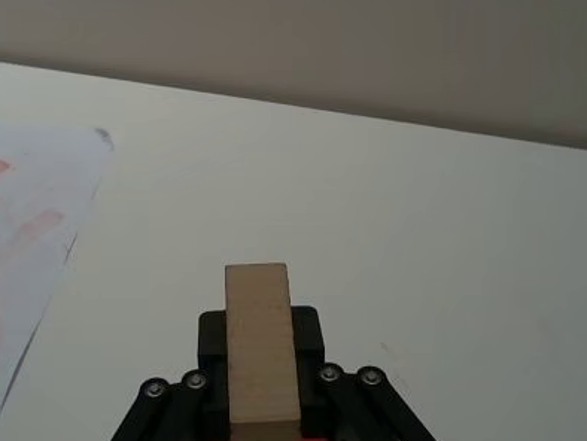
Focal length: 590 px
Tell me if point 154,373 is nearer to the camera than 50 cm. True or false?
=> true
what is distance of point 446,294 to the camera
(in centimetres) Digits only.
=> 29.7
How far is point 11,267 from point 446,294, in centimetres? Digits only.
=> 21.6
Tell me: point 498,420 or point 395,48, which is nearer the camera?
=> point 498,420
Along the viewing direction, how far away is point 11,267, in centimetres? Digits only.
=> 28.6
